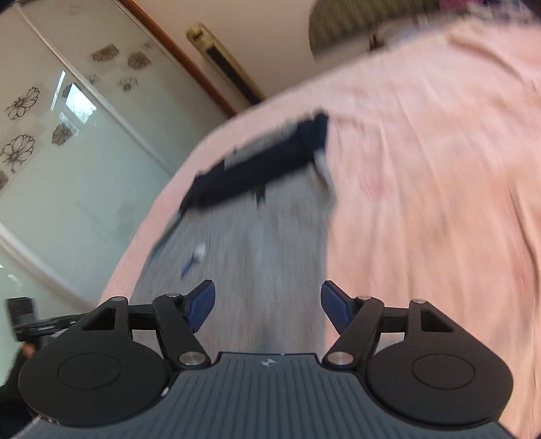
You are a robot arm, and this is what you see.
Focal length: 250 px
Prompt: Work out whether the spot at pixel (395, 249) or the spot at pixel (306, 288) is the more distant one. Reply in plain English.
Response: Of the spot at pixel (395, 249) and the spot at pixel (306, 288), the one with the larger depth is the spot at pixel (306, 288).

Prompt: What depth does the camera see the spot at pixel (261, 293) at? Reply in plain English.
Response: From the viewpoint of this photo, the spot at pixel (261, 293) is 0.299 meters away.

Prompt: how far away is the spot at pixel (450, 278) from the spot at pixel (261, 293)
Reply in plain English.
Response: The direct distance between the spot at pixel (261, 293) and the spot at pixel (450, 278) works out to 0.210 meters.

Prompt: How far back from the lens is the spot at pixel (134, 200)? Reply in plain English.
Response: The spot at pixel (134, 200) appears at a camera distance of 1.023 meters.

